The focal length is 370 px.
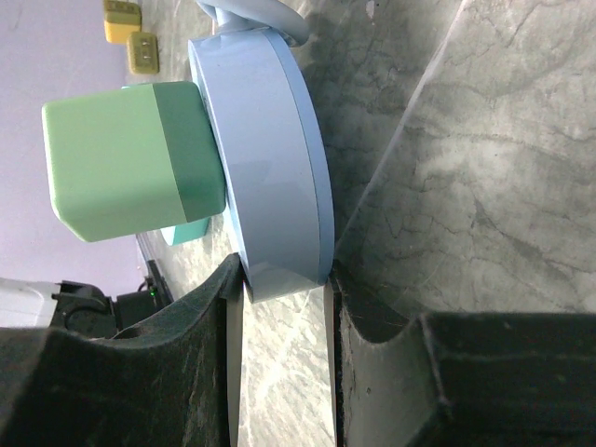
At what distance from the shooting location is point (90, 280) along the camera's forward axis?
79.7cm

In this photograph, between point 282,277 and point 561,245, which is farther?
point 282,277

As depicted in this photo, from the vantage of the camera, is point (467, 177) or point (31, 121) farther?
point (31, 121)

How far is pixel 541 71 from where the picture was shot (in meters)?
0.077

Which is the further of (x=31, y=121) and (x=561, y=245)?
(x=31, y=121)

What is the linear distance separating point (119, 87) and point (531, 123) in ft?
2.436

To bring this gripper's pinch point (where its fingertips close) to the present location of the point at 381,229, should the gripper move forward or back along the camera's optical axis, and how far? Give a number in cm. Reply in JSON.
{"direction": "back", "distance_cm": 2.3}

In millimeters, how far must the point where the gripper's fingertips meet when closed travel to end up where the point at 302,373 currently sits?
78

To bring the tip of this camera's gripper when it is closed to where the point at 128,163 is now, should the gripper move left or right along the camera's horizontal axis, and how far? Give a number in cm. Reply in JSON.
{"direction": "left", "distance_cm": 4.6}

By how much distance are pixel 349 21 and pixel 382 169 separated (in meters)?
0.054

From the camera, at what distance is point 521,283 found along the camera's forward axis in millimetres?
86

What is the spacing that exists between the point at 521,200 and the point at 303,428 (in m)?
0.175

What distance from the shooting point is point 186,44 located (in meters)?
0.300

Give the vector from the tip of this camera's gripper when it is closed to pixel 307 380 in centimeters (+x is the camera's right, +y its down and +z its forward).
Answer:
(0.5, 6.6, 3.9)

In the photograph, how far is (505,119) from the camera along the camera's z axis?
8.5cm

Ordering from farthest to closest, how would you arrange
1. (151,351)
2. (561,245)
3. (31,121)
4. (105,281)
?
1. (105,281)
2. (31,121)
3. (561,245)
4. (151,351)

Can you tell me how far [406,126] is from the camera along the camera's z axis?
111 mm

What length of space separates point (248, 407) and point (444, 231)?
0.793ft

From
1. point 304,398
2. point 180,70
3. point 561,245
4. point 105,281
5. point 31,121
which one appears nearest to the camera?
point 561,245

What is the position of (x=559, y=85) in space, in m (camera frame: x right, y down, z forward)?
(0.052, -0.028, 0.074)

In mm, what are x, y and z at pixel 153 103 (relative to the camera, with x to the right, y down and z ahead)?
(-46, -35, 109)

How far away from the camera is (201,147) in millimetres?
107

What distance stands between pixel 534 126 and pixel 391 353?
0.066 meters

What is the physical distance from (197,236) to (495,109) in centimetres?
27.1

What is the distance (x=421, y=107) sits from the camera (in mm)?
105

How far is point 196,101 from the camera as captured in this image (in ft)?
0.371

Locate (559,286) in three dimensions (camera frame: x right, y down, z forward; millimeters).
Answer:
(56, 14, 79)
